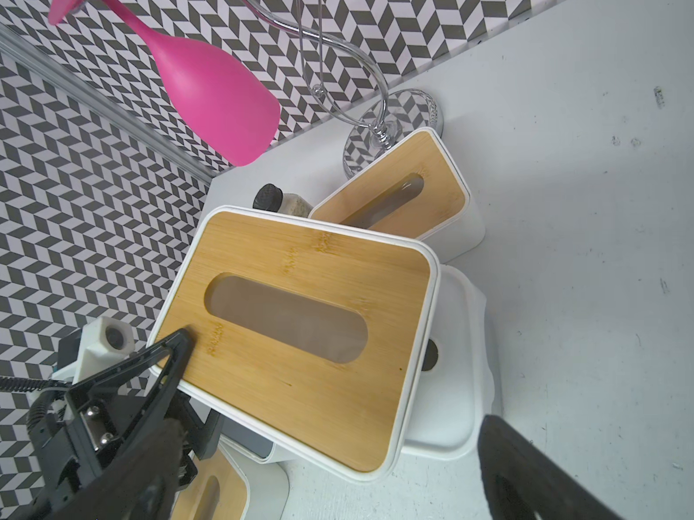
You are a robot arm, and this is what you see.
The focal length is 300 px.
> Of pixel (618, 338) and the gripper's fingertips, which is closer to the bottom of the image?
the gripper's fingertips
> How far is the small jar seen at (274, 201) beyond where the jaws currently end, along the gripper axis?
29.5 centimeters
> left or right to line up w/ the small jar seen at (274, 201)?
left
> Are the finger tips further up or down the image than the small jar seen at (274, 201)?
down
